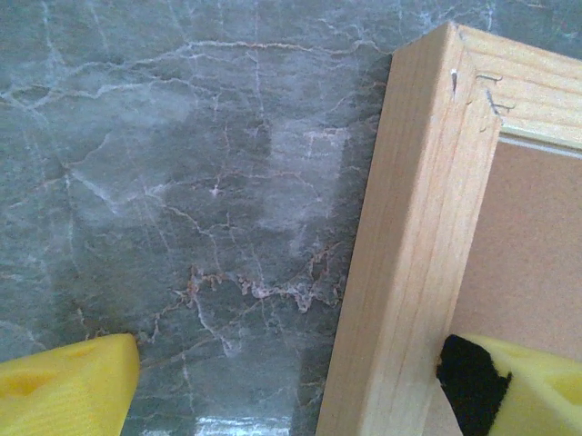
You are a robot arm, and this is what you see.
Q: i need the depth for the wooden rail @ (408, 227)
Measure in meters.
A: 0.080 m
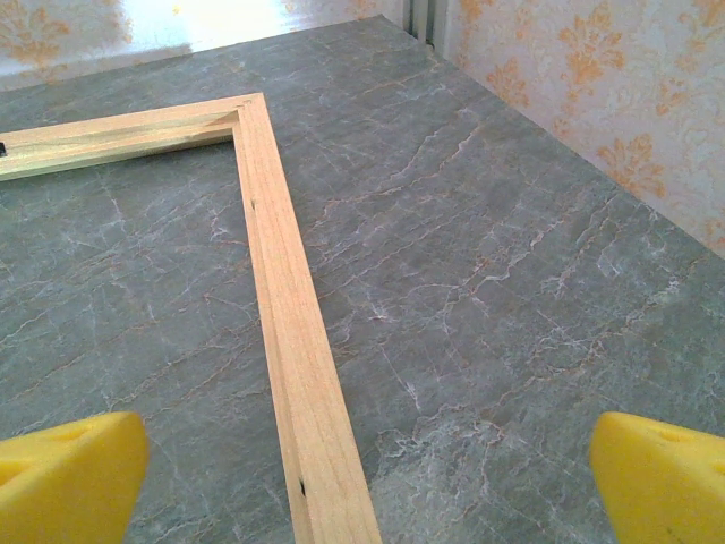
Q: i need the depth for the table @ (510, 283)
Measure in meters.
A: 0.211 m
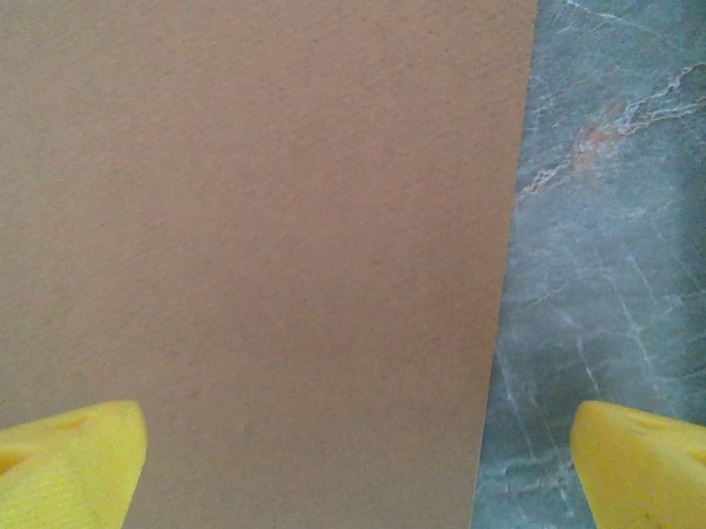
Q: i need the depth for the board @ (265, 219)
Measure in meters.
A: 0.131 m
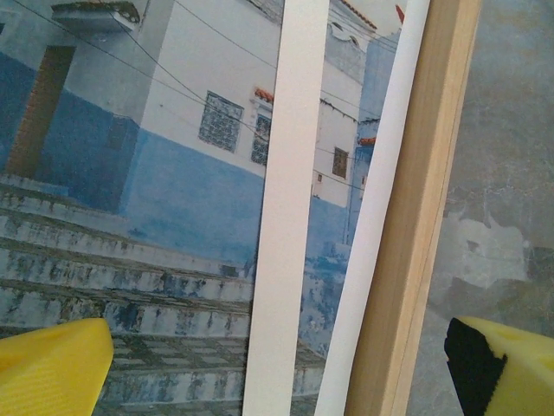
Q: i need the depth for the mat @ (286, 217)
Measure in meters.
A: 0.156 m
